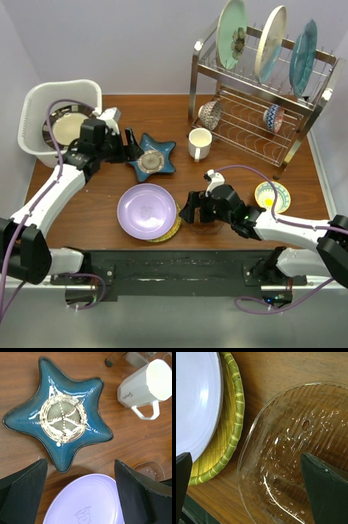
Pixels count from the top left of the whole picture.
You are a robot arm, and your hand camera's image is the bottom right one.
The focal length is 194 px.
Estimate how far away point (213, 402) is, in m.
0.193
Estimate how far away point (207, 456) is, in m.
0.210
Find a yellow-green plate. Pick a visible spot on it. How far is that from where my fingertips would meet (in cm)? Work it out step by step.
Where the fingertips would meet: at (244, 456), depth ≈ 14.9 cm
Yellow-green plate: at (228, 415), depth ≈ 19.0 cm
Forward = object depth − fingertip depth = 19.0 − 14.9 = 4.1 cm
Right of the fingertips ≈ -1.6 cm
Down from the fingertips ≈ -3.5 cm
Total distance = √(forward² + right² + down²) = √(4.1² + (-1.6)² + (-3.5)²) = 5.6 cm
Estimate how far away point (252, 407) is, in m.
0.195
